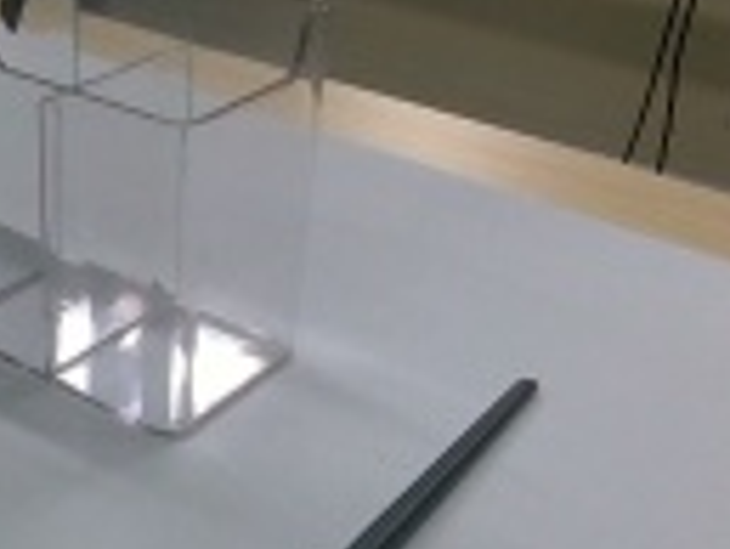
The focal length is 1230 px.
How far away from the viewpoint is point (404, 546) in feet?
0.928

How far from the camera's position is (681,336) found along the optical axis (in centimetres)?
38.1

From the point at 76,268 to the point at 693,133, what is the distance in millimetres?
1372

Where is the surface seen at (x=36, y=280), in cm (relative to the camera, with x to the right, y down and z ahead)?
(-8.4, 0.1, 30.5)

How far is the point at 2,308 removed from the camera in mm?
317

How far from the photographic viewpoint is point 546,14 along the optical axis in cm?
159.3

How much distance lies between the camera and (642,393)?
13.87 inches

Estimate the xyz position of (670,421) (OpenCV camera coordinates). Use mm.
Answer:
(78, 39, 343)

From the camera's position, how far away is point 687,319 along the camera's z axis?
39.1 centimetres

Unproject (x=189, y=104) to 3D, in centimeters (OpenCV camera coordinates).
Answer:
(-4.7, -4.4, 32.3)

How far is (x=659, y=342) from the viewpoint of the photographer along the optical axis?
0.378 metres

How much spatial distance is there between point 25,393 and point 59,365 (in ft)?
0.041

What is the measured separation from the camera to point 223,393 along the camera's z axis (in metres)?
0.319

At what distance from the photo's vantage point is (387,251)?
40.9 cm
